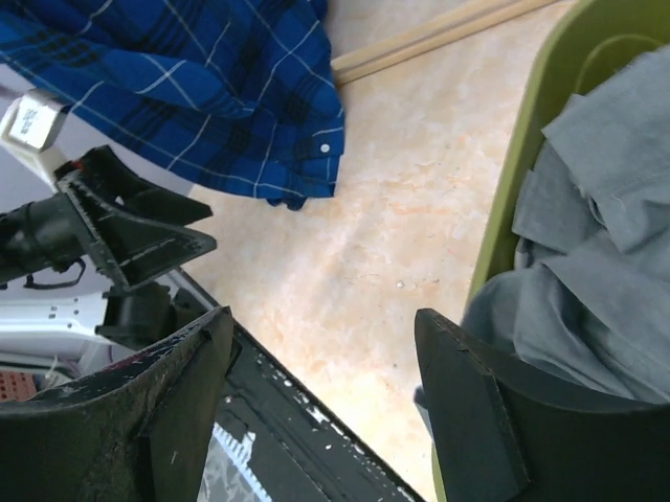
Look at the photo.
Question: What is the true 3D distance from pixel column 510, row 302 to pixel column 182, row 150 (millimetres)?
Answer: 442 millimeters

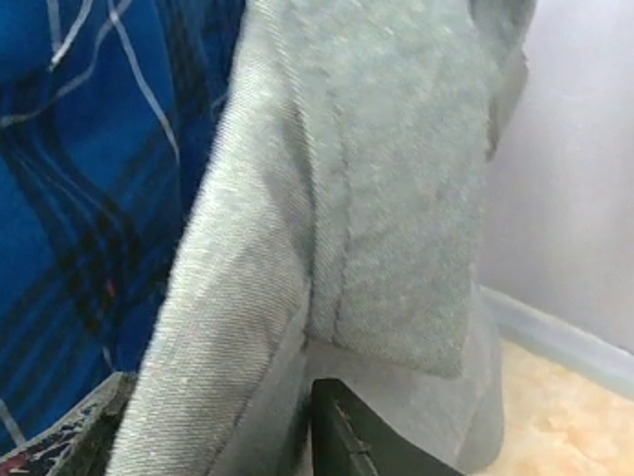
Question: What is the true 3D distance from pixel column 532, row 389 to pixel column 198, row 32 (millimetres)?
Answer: 463 millimeters

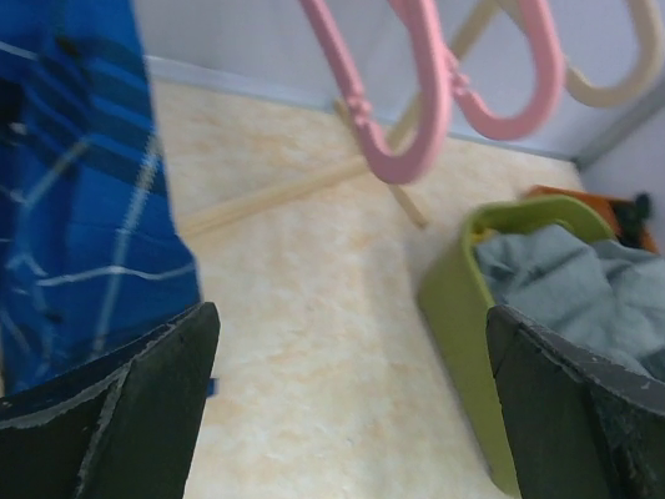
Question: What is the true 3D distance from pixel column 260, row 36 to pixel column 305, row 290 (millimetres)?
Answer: 399 millimeters

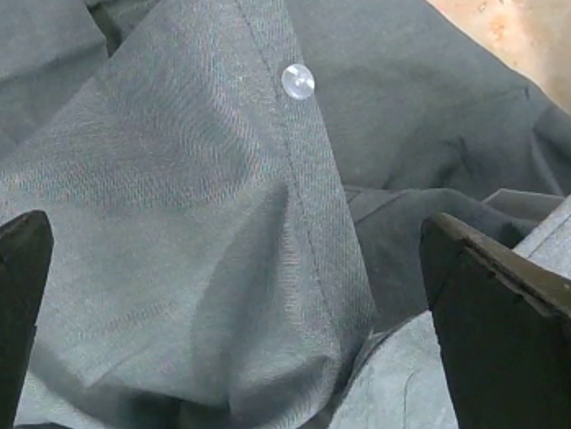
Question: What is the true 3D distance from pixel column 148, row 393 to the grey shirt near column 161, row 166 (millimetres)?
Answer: 101 millimeters

